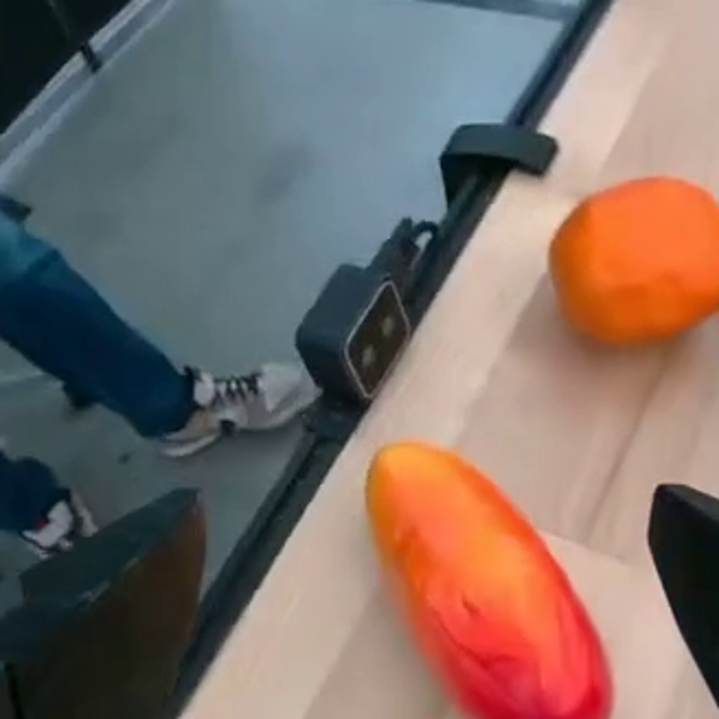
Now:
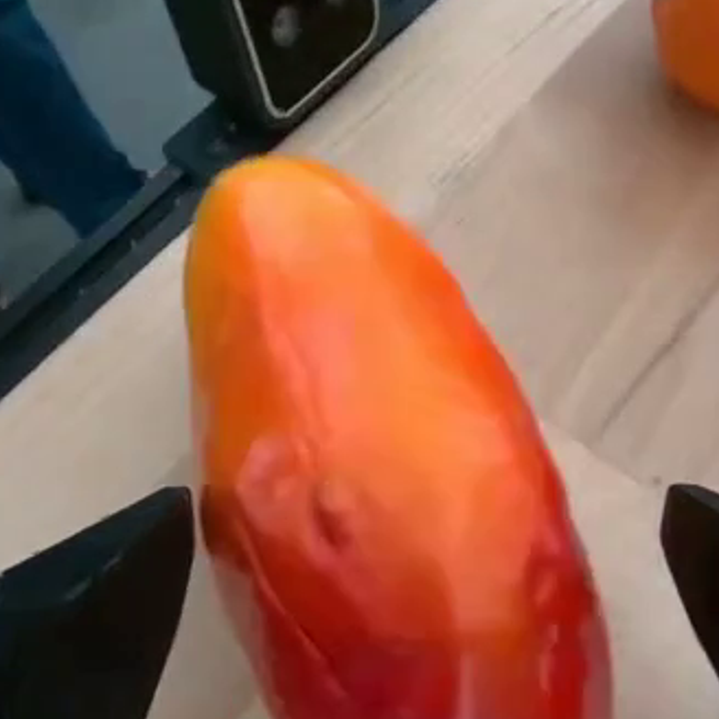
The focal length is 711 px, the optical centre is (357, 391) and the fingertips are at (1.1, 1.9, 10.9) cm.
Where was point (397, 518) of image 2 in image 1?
[497, 602]
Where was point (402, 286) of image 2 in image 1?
[473, 498]
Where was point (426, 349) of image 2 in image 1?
[491, 526]
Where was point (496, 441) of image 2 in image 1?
[531, 561]
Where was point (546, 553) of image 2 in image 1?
[563, 607]
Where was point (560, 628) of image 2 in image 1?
[577, 638]
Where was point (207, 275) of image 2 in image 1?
[381, 508]
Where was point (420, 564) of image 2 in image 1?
[510, 619]
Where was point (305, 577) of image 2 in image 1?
[464, 631]
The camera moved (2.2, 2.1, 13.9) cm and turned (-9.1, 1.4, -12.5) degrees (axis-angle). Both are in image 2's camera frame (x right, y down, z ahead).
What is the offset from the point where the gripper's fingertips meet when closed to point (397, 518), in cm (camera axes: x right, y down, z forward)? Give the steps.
Match in image 1: (497, 602)
Lens distortion: small
Without the rotation = (497, 602) rotated by (9.1, -1.4, 12.5) degrees = (439, 506)
Disparity in x = 439 - 397 = 42 px
Pixels from centre = 439 - 357 = 82 px
Depth = (focal length × move right - pixels from centre × move ahead) / disparity = (711 × 2.2 - 82 × 13.9) / 42 = (1564.2 - 1139.8) / 42 = 424.4 / 42 = 10.1 cm
Right of the camera = (x - centre x) × depth / focal length = (397 - 357) × 10.1 / 711 = 0.6 cm
Down from the camera = (y - centre y) × depth / focal length = (518 - 391) × 10.1 / 711 = 1.8 cm
Offset = (right, down, depth) - fingertips = (0.6, 1.8, 10.1) - (1.1, 1.9, 10.9) = (-0.5, -0.1, -0.8) cm
Between the fingers? yes
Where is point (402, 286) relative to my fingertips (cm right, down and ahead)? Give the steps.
Match in image 1: (473, 498)
Lens distortion: small
Without the rotation = (473, 498) rotated by (9.1, -1.4, 12.5) degrees = (441, 405)
Disparity in y = 405 - 286 = 119 px
Pixels from centre = 405 - 391 = 14 px
Depth = (focal length × move down - pixels from centre × move ahead) / disparity = (711 × 2.1 - 14 × 13.9) / 119 = (1493.1 - 194.6) / 119 = 1298.5 / 119 = 10.9 cm
Right of the camera = (x - centre x) × depth / focal length = (402 - 357) × 10.9 / 711 = 0.7 cm
Down from the camera = (y - centre y) × depth / focal length = (286 - 391) × 10.9 / 711 = -1.6 cm
Offset = (right, down, depth) - fingertips = (0.7, -1.6, 10.9) - (1.1, 1.9, 10.9) = (-0.4, -3.5, 0.0) cm
Between the fingers? no
